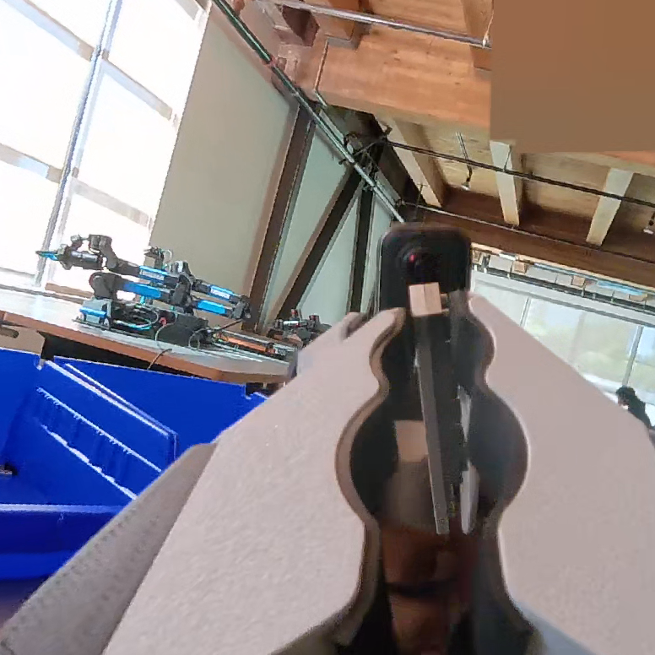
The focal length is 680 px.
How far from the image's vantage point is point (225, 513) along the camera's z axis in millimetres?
85

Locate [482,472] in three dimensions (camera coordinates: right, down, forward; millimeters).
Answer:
(25, 24, 104)

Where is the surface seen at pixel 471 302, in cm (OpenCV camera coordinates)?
(2.9, -0.4, 13.0)

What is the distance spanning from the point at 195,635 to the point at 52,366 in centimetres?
63.2

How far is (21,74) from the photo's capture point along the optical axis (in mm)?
3689

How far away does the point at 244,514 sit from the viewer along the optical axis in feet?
0.275

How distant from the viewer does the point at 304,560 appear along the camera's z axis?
0.076 m

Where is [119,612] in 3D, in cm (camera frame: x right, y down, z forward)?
(-2.1, 3.1, 7.3)

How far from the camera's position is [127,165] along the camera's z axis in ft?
14.838

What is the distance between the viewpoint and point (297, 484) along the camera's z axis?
0.088m

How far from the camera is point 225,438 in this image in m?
0.098

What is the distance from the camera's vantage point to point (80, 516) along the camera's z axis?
0.445 meters

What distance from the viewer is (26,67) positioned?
370.8cm
